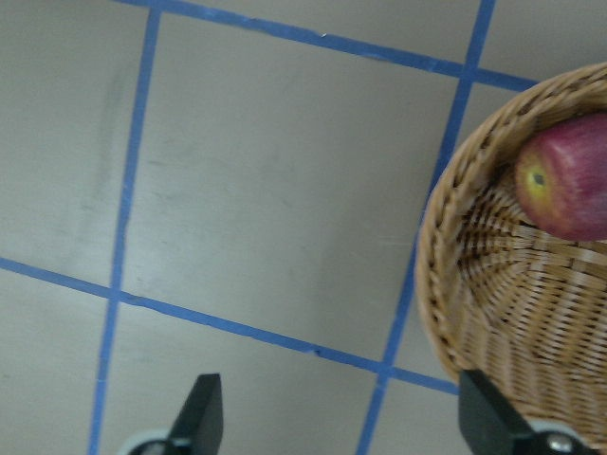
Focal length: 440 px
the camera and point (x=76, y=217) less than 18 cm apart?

no

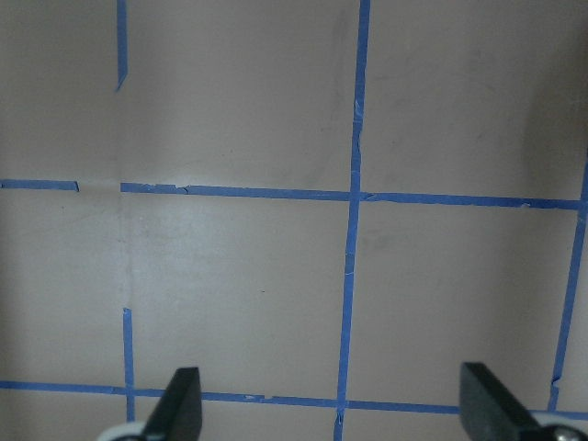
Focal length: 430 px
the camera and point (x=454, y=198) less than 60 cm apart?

yes

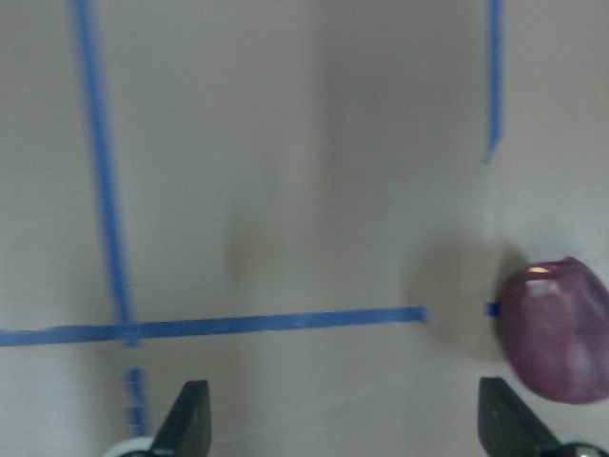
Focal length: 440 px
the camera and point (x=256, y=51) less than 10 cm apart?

no

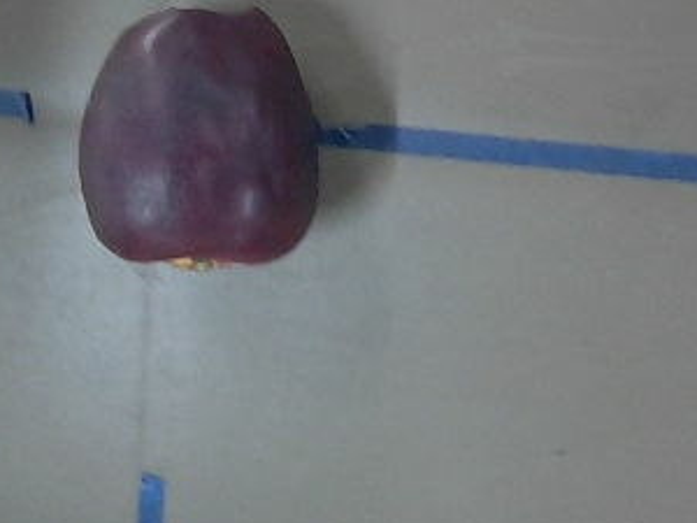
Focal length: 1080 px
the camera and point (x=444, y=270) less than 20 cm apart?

no

